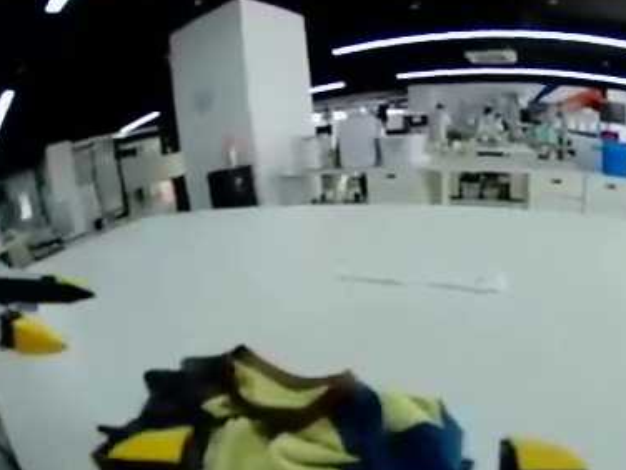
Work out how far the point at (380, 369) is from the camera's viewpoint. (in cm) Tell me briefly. In camera coordinates, the point at (380, 369) has a depth of 36.0 centimeters.
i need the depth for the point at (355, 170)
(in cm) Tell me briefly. The point at (355, 170) has a depth from the camera of 266.8 centimeters.
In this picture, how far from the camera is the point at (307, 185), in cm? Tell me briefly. Seen from the camera, the point at (307, 185) lies at a depth of 319.3 centimeters.
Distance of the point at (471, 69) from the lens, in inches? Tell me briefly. Seen from the camera, the point at (471, 69) lies at a depth of 210.7 inches.
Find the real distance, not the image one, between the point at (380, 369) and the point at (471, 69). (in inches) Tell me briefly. The distance from the point at (380, 369) to the point at (471, 69) is 256.8 inches.
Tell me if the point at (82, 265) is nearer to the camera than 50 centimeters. No.
